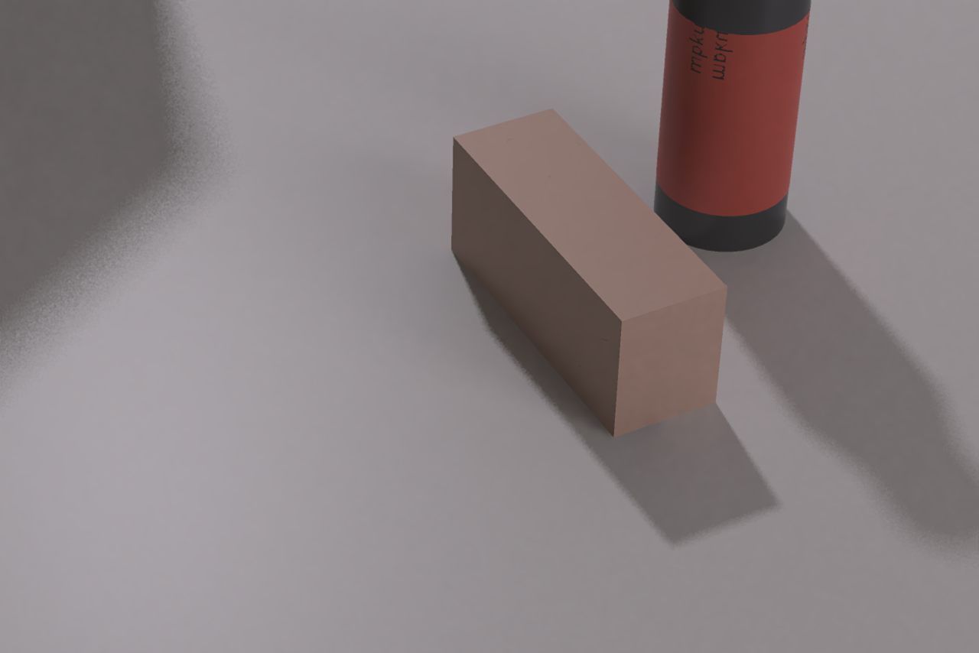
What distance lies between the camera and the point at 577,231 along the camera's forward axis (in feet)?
2.614

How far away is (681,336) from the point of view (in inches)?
30.69

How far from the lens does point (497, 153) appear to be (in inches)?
32.61

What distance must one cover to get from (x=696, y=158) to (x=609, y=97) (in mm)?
98

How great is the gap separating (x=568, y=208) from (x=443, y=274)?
6.5 centimetres

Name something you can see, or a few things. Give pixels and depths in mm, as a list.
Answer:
- block (587, 271): 781 mm

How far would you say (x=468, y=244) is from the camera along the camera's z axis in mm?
849

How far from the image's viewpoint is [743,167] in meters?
0.845

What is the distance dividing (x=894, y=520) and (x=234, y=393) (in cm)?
20.6

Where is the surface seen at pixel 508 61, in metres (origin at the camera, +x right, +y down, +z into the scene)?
(0.007, -0.098, 0.954)

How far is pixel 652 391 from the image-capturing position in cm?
78.8

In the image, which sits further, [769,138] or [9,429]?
[769,138]

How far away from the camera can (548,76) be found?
0.947 meters

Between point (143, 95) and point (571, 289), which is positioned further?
point (143, 95)

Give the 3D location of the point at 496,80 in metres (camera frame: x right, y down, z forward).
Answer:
(0.003, -0.090, 0.944)

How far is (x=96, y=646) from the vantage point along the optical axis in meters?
0.718

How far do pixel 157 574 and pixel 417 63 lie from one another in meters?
0.278

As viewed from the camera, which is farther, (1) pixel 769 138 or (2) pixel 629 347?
(1) pixel 769 138
